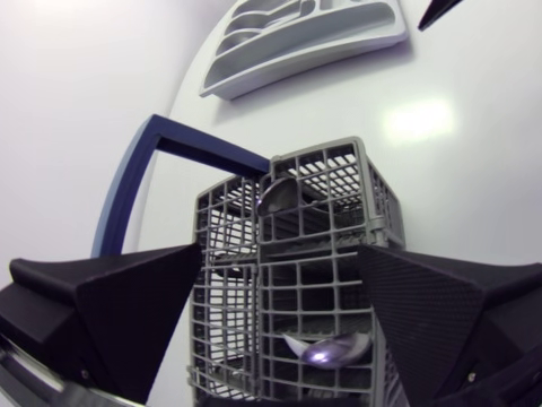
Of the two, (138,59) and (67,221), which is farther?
(138,59)

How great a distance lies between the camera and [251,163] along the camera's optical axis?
0.510 feet

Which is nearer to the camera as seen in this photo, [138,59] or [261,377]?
[261,377]

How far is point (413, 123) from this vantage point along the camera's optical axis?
0.746 ft

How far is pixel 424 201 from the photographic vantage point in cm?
20.6

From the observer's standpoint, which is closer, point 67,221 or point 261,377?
point 261,377

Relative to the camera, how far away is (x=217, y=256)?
0.184 metres

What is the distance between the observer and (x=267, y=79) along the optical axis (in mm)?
370

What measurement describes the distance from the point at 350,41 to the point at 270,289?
28.6cm

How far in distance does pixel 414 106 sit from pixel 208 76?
366mm

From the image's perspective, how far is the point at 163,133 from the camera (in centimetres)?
10.8

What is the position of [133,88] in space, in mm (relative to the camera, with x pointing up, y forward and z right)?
(300, 567, -373)

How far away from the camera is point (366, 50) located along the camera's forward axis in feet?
0.890

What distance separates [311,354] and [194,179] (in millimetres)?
406

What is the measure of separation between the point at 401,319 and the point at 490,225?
6.78 inches

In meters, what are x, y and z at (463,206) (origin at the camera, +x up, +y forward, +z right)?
(-0.006, 0.180, 0.170)

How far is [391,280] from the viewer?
0.259ft

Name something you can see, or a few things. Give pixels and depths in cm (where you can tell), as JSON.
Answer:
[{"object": "drawer organizer", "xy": [300, 51]}, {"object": "spoon", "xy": [323, 347], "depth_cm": 9.6}, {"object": "cutlery basket", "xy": [317, 226]}]
